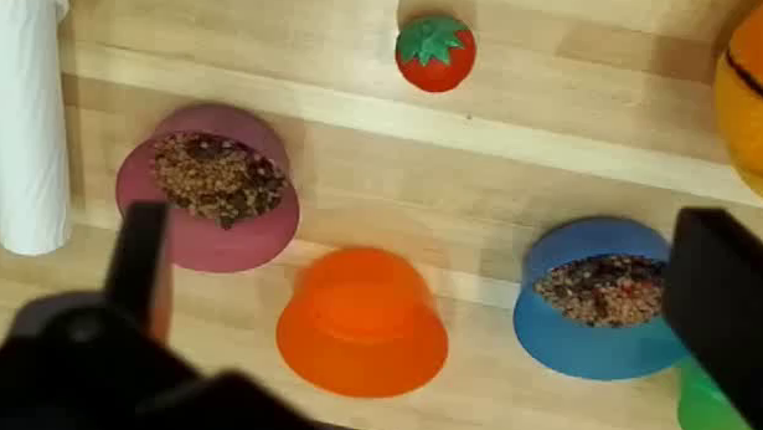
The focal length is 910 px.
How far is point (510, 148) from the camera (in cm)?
57.3
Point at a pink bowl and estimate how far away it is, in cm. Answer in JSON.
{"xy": [207, 195], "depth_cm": 61.5}
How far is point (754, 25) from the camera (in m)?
0.460
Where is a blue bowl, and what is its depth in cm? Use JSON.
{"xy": [596, 301], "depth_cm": 61.7}
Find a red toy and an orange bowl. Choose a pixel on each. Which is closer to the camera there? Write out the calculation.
Red toy: at (439, 67), depth ~ 49.7 cm
Orange bowl: at (361, 326), depth ~ 68.2 cm
Comparison: 49.7 < 68.2
Answer: red toy
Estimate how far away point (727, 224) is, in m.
0.147
